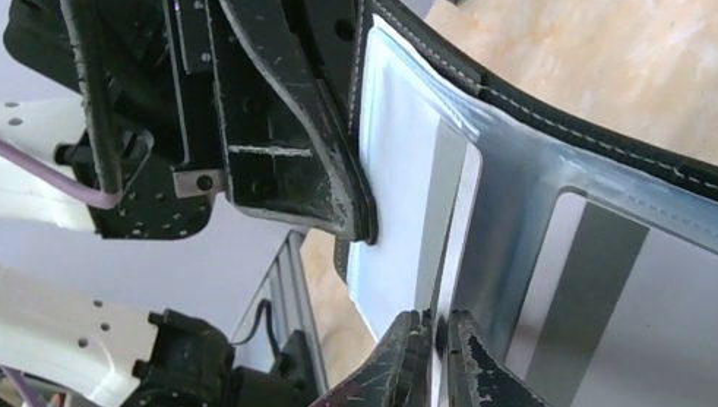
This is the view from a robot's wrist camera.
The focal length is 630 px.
Work out how far point 92,193 is from the camera's viewpoint. [inches] Answer: Estimated at 13.5 inches.
Need to know the nearer one: point 149,292 or point 590,81. Answer: Looks like point 590,81.
Can you tell me whether point 85,135 or point 484,12 is closer to the camera? Answer: Point 85,135 is closer to the camera.
i need the depth for point 711,353
[inches] Answer: 4.6 inches from the camera.
What distance separates point 268,284 from the camera, in inches? Answer: Around 33.1 inches.
Find the real distance, not the image one, between point 590,81 and point 92,193. [inches] Answer: Around 11.2 inches.
distance point 149,292 and point 268,284
[inches] Answer: Looks like 5.9 inches.
